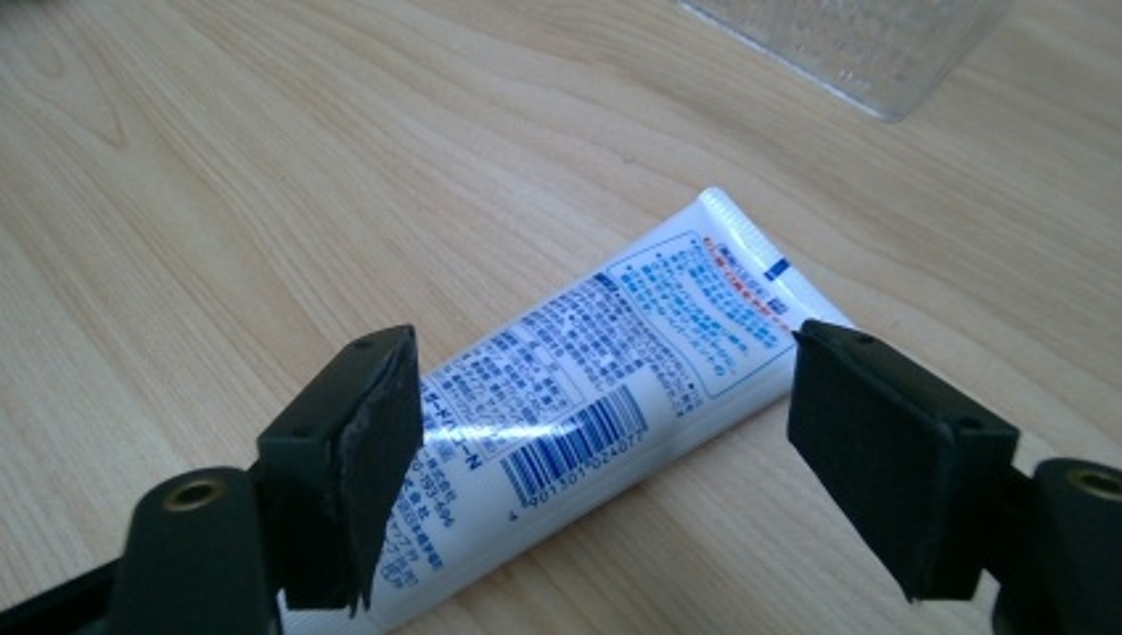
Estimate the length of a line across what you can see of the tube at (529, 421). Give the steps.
Real size ≈ 4.4 cm
Edges: (477, 342), (588, 509)
Size in pixels = √((588 - 477)² + (509 - 342)²) = 201 px
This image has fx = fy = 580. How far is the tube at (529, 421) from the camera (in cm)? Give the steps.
Distance from the camera = focal length · real size / size in pixels = 580 · 4.4 / 201 = 12.7 cm
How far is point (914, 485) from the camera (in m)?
0.068
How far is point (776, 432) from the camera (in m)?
0.145
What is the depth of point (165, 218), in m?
0.182
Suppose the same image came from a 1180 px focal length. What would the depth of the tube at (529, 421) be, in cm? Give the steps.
Distance from the camera = focal length · real size / size in pixels = 1180 · 4.4 / 201 = 25.8 cm
